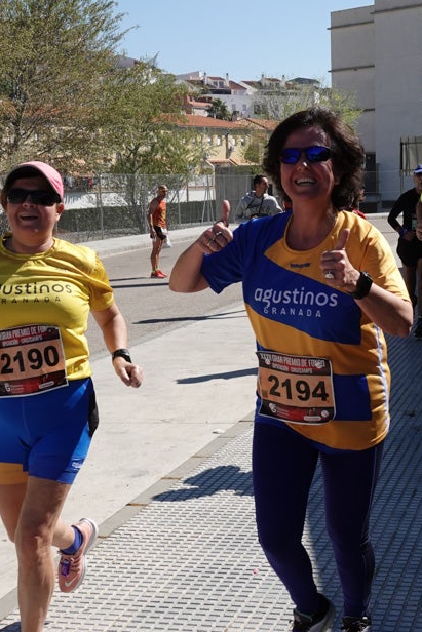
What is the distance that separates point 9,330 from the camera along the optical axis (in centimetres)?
389

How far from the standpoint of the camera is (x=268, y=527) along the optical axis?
378 centimetres

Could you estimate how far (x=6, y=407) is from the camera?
3.87 meters

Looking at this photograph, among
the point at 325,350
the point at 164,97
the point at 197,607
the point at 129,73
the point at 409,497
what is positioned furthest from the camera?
the point at 164,97

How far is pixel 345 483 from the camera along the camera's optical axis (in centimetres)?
371

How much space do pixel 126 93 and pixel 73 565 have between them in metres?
32.3

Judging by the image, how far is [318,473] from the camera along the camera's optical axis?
21.8 feet

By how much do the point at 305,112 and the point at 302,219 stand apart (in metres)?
0.35

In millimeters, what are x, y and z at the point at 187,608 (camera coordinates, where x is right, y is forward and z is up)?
(-96, 4602, -1193)

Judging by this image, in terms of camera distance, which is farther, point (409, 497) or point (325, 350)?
point (409, 497)

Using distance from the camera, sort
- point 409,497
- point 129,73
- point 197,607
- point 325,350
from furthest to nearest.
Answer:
point 129,73, point 409,497, point 197,607, point 325,350

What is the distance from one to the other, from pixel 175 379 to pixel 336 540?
21.0 ft

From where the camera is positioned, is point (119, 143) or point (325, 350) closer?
point (325, 350)

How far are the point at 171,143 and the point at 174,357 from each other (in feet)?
121

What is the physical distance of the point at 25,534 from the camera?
12.4 ft

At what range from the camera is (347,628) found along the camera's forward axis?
13.0 feet

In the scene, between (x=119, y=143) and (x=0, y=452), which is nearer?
(x=0, y=452)

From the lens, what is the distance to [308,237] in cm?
367

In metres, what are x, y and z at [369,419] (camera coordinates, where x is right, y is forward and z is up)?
(0.51, 3.66, -0.33)

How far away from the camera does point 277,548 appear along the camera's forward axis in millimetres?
3803

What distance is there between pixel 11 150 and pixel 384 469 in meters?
29.3

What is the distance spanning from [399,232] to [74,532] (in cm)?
851

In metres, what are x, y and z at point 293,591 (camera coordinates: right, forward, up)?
(0.29, 3.94, -0.96)
